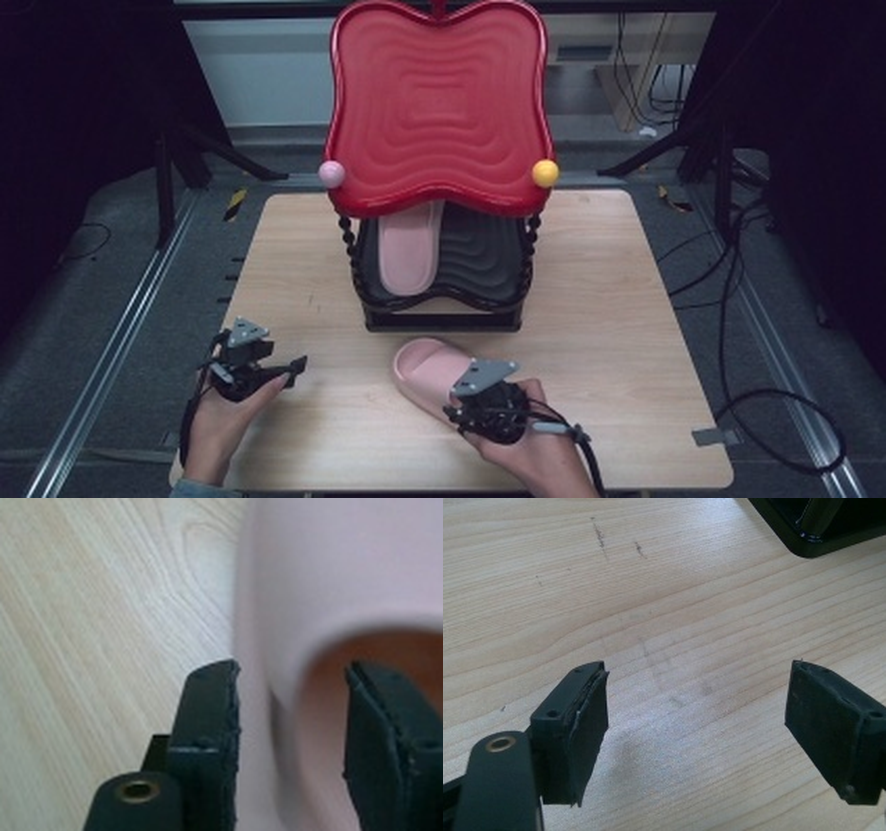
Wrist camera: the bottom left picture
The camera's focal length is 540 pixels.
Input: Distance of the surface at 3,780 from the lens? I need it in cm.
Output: around 17.0 centimeters
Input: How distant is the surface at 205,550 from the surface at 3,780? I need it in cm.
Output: around 10.6 centimeters
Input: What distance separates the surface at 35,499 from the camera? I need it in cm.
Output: around 21.7 centimeters
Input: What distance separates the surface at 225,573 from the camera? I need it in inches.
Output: around 7.8 inches
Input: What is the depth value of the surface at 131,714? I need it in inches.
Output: around 7.0 inches
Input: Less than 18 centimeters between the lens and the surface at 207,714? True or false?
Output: true
